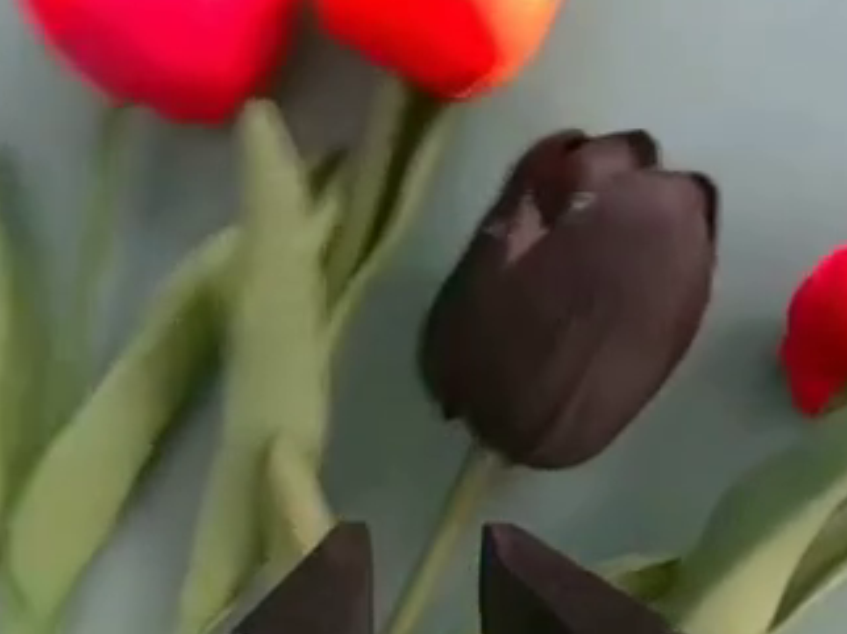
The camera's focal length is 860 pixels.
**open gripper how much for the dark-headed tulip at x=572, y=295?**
3.2 cm

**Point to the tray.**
No tray visible

